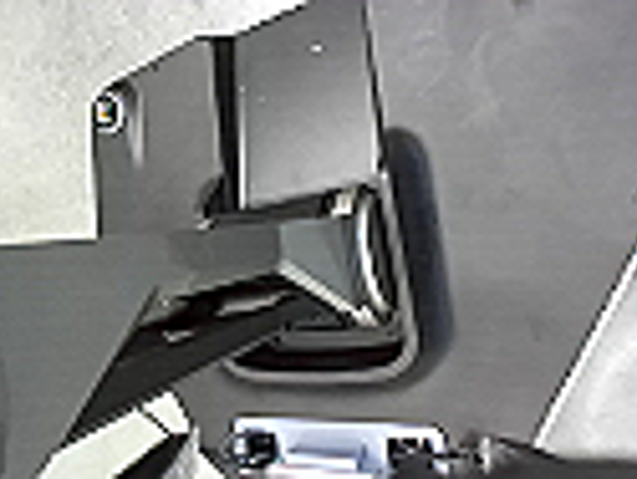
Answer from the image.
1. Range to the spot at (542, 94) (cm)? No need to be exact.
~39 centimetres
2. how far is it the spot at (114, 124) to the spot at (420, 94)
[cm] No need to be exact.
~40 centimetres
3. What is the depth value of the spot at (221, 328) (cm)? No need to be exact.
~26 centimetres
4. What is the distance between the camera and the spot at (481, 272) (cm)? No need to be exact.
~39 centimetres
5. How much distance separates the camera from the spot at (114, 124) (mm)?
~594 millimetres
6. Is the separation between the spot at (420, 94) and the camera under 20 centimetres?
no
